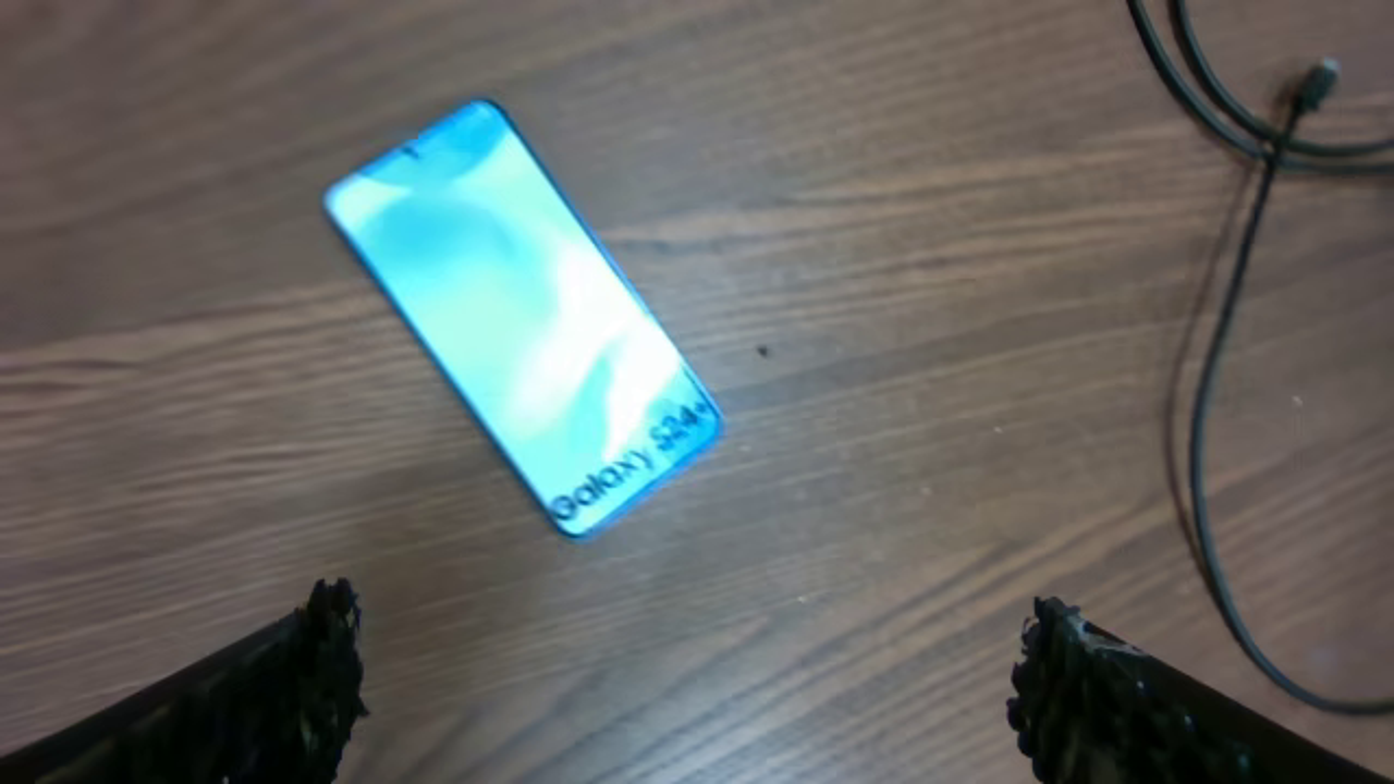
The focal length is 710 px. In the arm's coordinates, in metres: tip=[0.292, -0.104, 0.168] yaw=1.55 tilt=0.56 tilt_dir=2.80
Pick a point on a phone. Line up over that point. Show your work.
Phone: pixel (486, 260)
Where the gripper would land: (605, 514)
Offset right in the picture ≈ -0.046 m
Offset up in the picture ≈ 0.093 m
Picture right, in the arm's axes = (cos(yaw), sin(yaw)) = (cos(1.55), sin(1.55)) = (0.021, 1.000)
Picture up, in the arm's axes = (-sin(yaw), cos(yaw)) = (-1.000, 0.021)
Move = offset right × picture right + offset up × picture up = -0.046 × (0.021, 1.000) + 0.093 × (-1.000, 0.021) = (-0.094, -0.044) m
New position = tip + move = (0.292, -0.104) + (-0.094, -0.044) = (0.198, -0.148) m
Distance to move = √((-0.094)² + (-0.044)²) = 0.104 m
Lined up to begin with (within 0.02 m)? 0.104 ≥ 0.02, so no
